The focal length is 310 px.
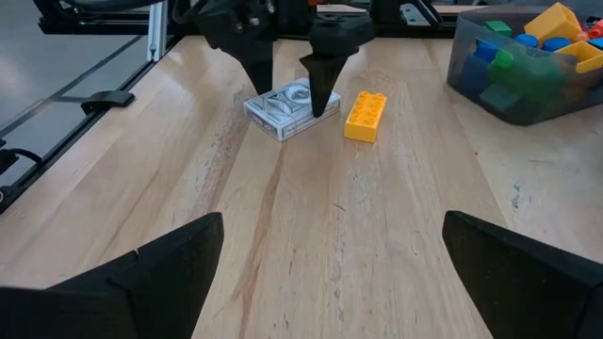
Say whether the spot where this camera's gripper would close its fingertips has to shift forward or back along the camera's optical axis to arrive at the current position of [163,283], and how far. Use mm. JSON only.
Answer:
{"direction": "back", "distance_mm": 39}

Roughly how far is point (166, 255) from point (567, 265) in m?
0.089

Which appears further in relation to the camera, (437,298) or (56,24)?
(56,24)

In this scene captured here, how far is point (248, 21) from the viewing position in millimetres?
281

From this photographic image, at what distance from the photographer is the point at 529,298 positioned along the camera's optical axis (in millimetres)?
71

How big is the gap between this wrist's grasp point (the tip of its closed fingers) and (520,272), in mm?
56

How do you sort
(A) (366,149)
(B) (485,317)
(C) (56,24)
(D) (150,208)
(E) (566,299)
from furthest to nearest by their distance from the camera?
(C) (56,24), (A) (366,149), (D) (150,208), (B) (485,317), (E) (566,299)

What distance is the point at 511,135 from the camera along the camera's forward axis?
1.053ft

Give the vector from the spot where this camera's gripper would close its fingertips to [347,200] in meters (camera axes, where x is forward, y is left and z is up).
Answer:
(0.152, -0.027, -0.005)

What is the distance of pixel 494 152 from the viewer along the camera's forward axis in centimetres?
30.2

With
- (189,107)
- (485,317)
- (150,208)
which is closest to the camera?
(485,317)

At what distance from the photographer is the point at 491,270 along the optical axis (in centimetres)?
8.3

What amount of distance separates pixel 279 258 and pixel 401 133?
0.192 metres

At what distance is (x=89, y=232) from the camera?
243 mm

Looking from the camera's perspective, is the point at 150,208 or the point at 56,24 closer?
the point at 150,208

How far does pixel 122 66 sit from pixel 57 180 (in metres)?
0.244

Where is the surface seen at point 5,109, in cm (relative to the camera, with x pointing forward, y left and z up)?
(188.1, 184.3, 38.6)

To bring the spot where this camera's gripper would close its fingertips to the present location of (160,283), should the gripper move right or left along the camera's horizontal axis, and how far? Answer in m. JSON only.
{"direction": "left", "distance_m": 0.043}

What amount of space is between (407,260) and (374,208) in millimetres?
51

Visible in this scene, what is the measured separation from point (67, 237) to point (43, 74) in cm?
266.4

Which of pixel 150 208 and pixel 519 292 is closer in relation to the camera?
pixel 519 292

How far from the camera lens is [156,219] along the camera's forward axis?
25.0 centimetres

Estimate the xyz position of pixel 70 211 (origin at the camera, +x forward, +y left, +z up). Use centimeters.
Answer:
(25.9, 19.9, -3.4)

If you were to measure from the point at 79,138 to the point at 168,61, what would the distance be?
0.647ft

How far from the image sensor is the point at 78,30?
0.569 meters

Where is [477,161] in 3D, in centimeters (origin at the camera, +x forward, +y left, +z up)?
(29.2, -16.7, 1.0)

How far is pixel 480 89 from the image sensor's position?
1.154 feet
